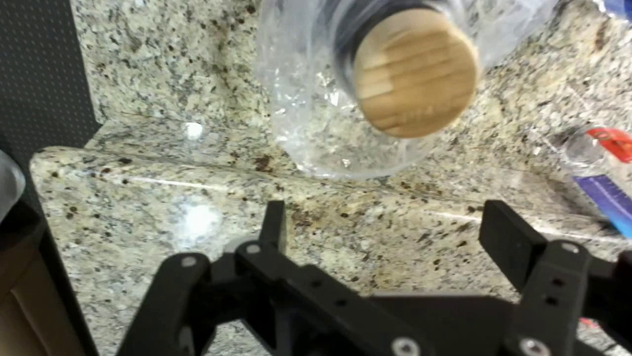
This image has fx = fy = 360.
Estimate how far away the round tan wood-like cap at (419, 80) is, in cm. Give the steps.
True span ~ 5.2 cm
Edges: (370, 31), (457, 118)
Apparent span = sqrt((457 - 370)**2 + (118 - 31)**2) = 123 px
Depth = focal length * true span / apparent span = 360 * 5.2 / 123 = 15.2 cm
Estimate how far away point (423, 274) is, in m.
0.398
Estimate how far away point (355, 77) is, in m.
0.149
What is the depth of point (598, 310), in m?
0.114
